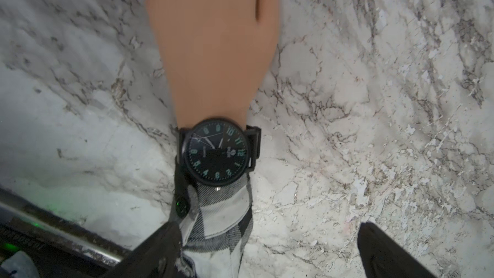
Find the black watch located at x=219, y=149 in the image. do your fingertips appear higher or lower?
lower
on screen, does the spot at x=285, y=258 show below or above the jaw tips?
below
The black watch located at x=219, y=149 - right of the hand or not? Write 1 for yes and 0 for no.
0
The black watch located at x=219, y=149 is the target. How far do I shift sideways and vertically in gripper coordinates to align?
left 3.0 cm / up 2.2 cm
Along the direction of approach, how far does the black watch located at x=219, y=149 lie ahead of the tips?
about 3.6 cm
